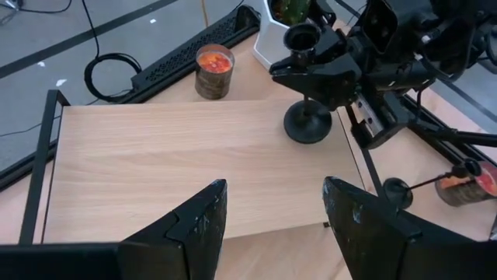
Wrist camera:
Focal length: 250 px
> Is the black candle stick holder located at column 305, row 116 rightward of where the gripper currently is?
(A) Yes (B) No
A
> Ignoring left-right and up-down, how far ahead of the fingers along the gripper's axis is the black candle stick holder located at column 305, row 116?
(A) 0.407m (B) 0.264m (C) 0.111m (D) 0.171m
B
